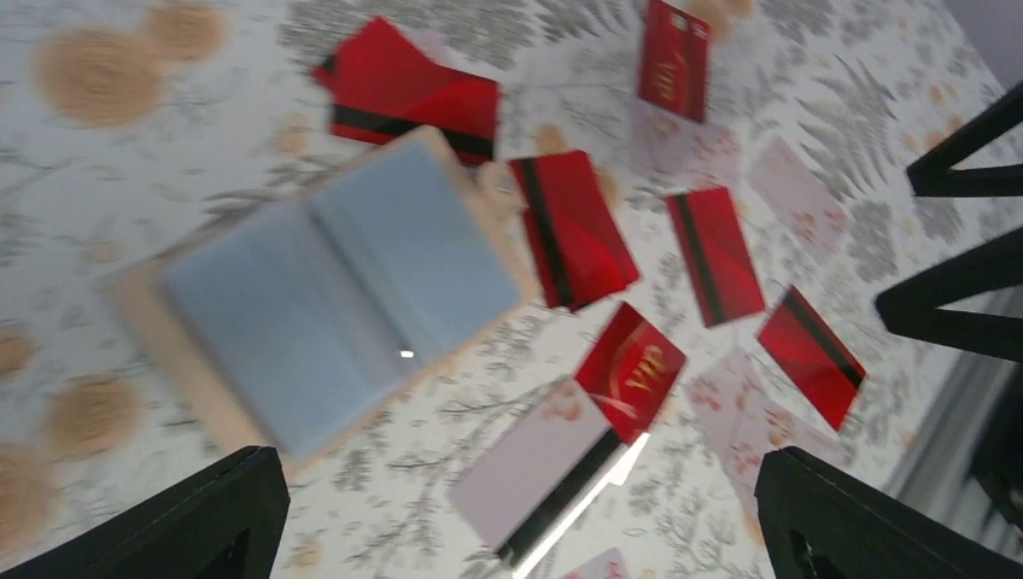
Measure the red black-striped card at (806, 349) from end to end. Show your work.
Physical span ~ 8.1 cm
Edges: (774, 311), (851, 402)
Span in the image = sqrt((851 - 774)**2 + (402 - 311)**2) = 119 px
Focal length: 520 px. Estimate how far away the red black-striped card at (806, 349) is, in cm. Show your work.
Depth = focal length * physical span / span in the image = 520 * 8.1 / 119 = 35.4 cm
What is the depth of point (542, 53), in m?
0.31
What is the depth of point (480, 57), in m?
0.30
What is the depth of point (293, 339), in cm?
21.6
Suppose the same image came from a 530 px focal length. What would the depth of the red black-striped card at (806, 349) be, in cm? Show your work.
Depth = focal length * physical span / span in the image = 530 * 8.1 / 119 = 36.1 cm
